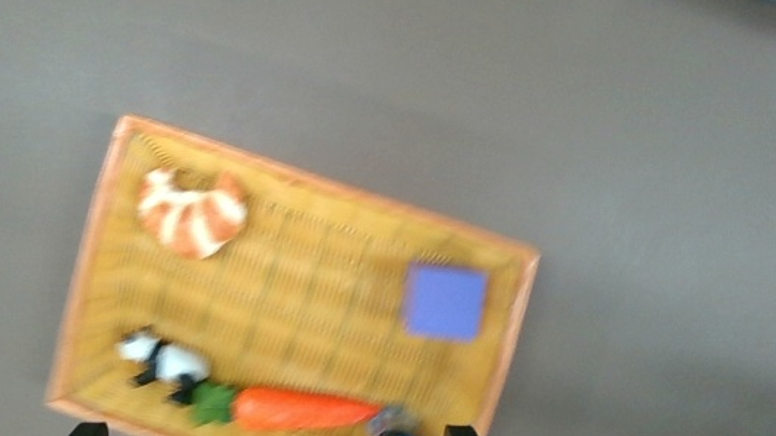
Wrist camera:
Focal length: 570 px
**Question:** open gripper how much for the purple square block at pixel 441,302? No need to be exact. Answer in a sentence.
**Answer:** Width-wise, the purple square block at pixel 441,302 comes in at 67mm.

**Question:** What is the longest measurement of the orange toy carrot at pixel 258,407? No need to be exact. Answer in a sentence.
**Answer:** The span of the orange toy carrot at pixel 258,407 along its longest direction is 177mm.

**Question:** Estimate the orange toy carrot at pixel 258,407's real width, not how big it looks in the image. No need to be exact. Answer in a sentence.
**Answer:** To grasp the orange toy carrot at pixel 258,407, the gripper must open about 37mm.

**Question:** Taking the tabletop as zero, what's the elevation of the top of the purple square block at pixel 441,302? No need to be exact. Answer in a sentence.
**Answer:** Measured up from the tabletop, the highest point of the purple square block at pixel 441,302 is at 71mm.

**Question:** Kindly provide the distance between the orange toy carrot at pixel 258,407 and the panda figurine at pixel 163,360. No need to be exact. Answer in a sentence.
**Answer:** Measured in 3D, the distance from the orange toy carrot at pixel 258,407 to the panda figurine at pixel 163,360 is 105mm.

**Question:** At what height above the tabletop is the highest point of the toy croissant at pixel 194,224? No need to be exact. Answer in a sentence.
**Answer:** Measured up from the tabletop, the highest point of the toy croissant at pixel 194,224 is at 53mm.

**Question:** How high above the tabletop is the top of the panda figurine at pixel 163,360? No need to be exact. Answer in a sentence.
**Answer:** The top of the panda figurine at pixel 163,360 is 36mm above the tabletop.

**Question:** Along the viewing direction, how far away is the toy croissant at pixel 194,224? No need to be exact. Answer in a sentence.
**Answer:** From the lens, the toy croissant at pixel 194,224 is about 527mm away.

